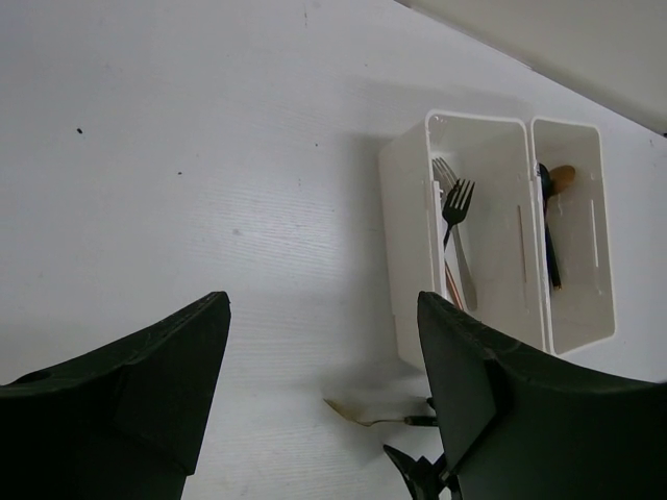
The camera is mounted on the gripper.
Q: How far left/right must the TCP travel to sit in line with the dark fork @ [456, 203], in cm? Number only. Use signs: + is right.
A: +14.4
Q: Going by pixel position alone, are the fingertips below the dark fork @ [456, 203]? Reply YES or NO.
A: YES.
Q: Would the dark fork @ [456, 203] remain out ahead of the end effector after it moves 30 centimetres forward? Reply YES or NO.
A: NO.
